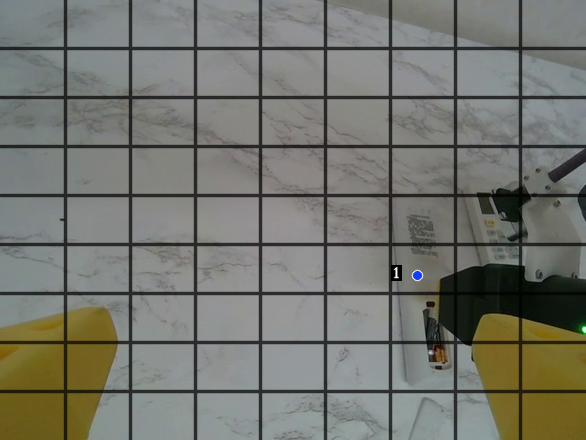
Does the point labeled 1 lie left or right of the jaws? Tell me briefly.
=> Looks like right.
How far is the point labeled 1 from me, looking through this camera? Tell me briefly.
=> 346 mm, roughly.
